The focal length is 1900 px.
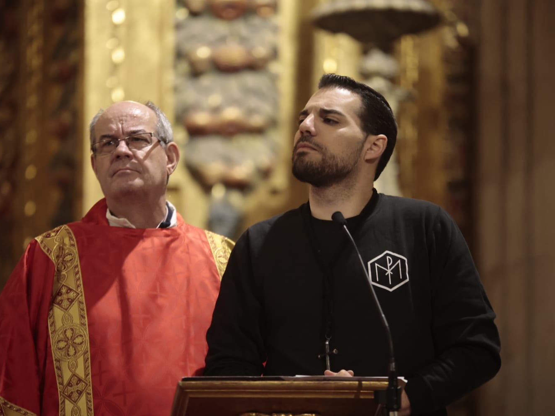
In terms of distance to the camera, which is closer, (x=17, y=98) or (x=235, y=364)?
(x=235, y=364)

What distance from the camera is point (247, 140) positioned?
10742 millimetres

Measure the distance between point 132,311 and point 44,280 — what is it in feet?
1.03

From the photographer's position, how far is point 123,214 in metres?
6.82

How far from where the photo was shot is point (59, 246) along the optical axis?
655 centimetres

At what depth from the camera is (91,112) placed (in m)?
10.3

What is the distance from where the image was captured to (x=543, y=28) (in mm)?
10432

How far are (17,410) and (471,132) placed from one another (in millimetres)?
5718

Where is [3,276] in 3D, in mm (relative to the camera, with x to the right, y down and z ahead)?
(-1545, 386, 10669)

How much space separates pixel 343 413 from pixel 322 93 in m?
1.29

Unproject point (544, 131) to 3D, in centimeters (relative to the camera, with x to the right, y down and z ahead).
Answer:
(144, -41, 1024)

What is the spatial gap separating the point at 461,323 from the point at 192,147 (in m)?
5.61

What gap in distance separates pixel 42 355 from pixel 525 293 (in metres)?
4.35

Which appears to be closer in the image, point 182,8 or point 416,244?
point 416,244

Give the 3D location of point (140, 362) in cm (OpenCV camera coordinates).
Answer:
(-45, 51, 625)

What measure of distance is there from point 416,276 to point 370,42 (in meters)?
4.88

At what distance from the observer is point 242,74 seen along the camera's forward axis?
10797mm

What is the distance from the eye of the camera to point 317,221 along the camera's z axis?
5696 millimetres

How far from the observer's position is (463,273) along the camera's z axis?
5.35 m

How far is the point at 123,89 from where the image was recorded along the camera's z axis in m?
10.4

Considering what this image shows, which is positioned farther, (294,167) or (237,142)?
(237,142)
